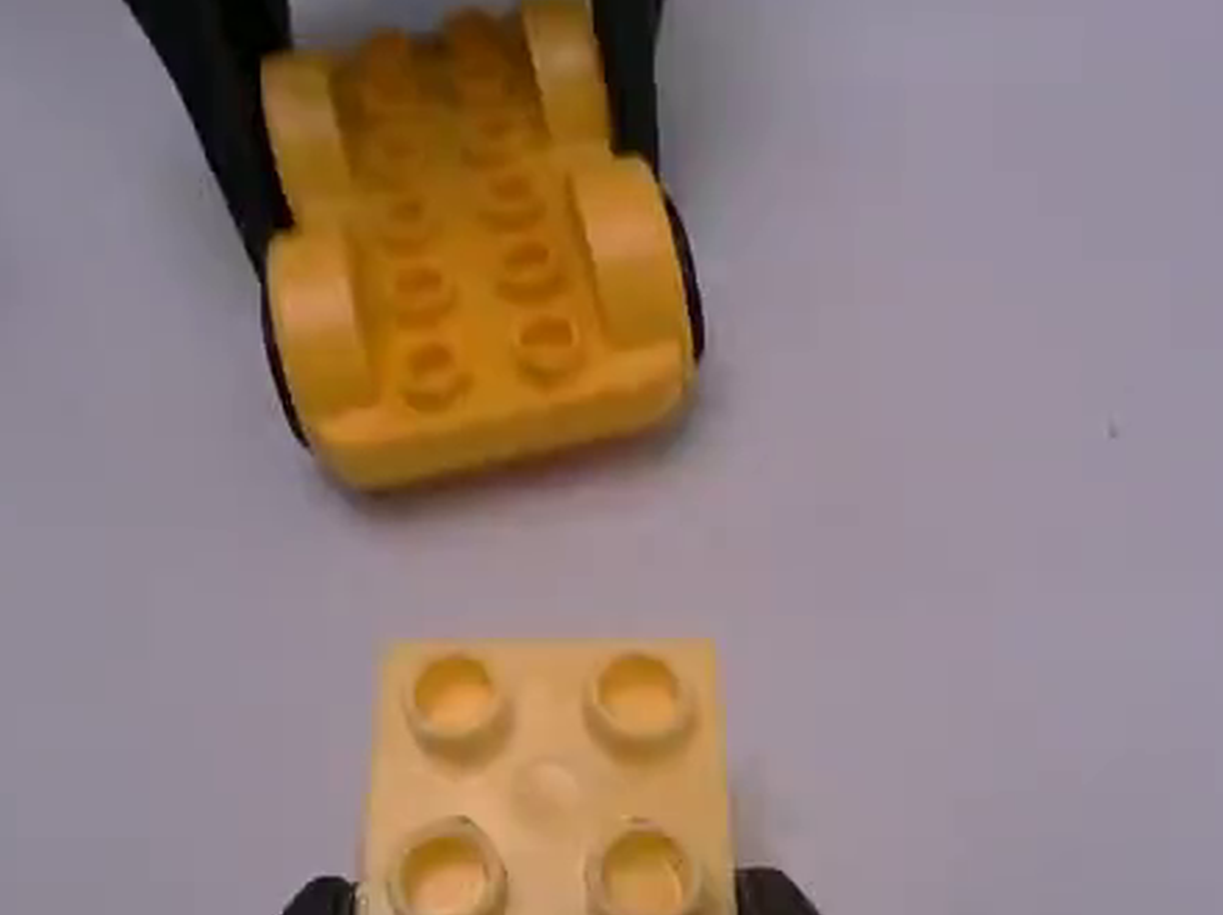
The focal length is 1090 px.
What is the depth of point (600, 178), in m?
0.156
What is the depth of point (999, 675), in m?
0.136
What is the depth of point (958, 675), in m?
0.137
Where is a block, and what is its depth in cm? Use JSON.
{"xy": [478, 275], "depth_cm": 16.1}
